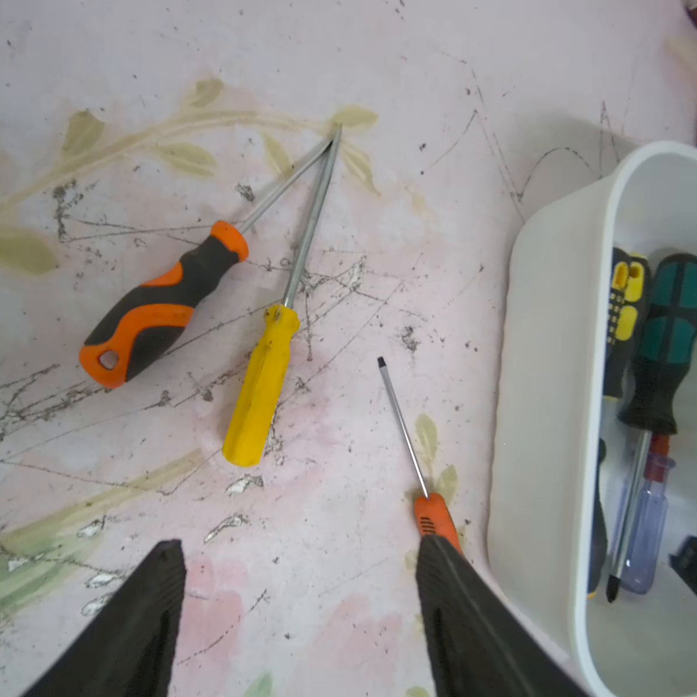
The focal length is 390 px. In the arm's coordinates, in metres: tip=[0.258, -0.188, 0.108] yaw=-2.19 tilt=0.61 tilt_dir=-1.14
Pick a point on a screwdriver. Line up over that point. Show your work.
Screwdriver: at (147, 318)
Going straight down, the gripper lands at: (236, 465)
Gap right in the picture ≈ -0.039 m
Gap up in the picture ≈ 0.061 m
Picture right, in the arm's axes = (cos(yaw), sin(yaw)) = (cos(-2.19), sin(-2.19)) = (-0.580, -0.814)
Picture up, in the arm's axes = (-sin(yaw), cos(yaw)) = (0.814, -0.580)
Move = gap right · picture right + gap up · picture up = -0.039 · (-0.580, -0.814) + 0.061 · (0.814, -0.580) = (0.072, -0.004) m
New position = tip + move = (0.258, -0.188) + (0.072, -0.004) = (0.330, -0.192) m
Distance to move = √(0.072² + (-0.004)²) = 0.072 m
Lined up before the move (within 0.02 m)? 0.072 ≥ 0.02, so no
